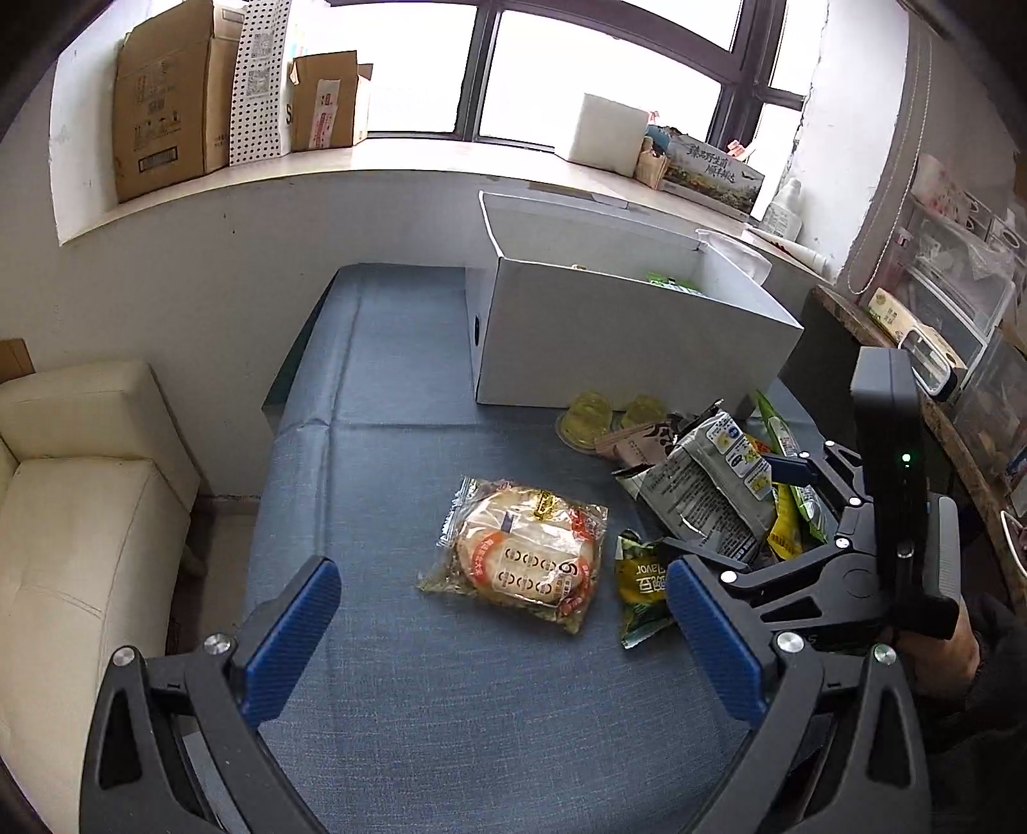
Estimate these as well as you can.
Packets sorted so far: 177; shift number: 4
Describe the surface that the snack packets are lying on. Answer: They are lying on a table covered with a blue-grey cloth.
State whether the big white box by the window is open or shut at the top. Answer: Open at the top
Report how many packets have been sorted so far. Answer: 177 packets
depth check: the round bread packet near column 524, row 552 vs the blue desk near column 386, row 450, which is farther Answer: the blue desk
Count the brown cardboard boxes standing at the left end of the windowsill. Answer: There are two brown cardboard boxes there.
Jaw opening for the round bread packet near column 524, row 552? Round it. Say it as you would aloud. Answer: four inches
